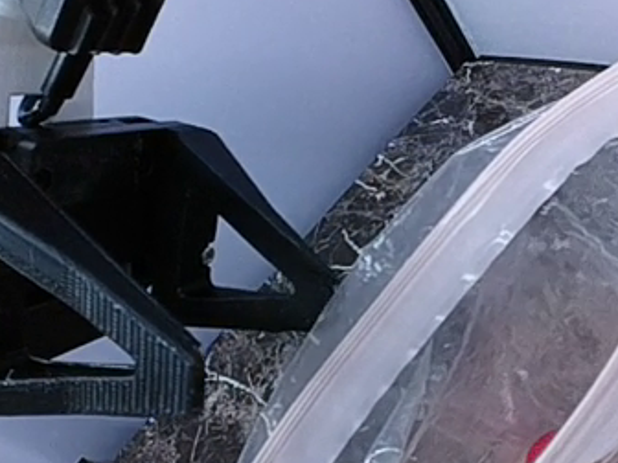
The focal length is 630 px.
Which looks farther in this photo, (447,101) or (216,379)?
(447,101)

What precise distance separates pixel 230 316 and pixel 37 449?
0.62 m

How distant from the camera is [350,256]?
65.5 cm

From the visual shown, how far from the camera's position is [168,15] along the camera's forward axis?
2.119ft

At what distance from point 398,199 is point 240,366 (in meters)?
0.24

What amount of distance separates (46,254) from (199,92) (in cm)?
58.3

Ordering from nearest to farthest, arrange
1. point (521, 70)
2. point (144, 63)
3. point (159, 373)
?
point (159, 373) → point (144, 63) → point (521, 70)

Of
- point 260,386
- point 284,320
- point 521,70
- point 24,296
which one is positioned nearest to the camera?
point 24,296

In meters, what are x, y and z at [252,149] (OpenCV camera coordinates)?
(-0.066, -0.095, 0.730)

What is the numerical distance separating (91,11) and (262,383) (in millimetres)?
494

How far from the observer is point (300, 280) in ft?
0.55

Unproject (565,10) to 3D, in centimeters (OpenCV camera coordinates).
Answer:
(27.9, -25.4, 63.6)

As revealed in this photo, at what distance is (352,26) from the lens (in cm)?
76.1

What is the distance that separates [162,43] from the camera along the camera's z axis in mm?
651

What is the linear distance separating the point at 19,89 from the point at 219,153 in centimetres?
6.6

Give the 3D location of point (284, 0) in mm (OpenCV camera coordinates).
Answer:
(-32, -271, 709)

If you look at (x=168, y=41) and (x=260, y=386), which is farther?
(x=168, y=41)

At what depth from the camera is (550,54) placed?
27.97 inches

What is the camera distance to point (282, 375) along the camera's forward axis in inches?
23.06

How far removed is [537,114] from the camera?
0.63 meters

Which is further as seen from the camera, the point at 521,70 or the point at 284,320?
the point at 521,70

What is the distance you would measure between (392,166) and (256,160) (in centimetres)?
15.8

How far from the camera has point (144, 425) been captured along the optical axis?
0.67 meters
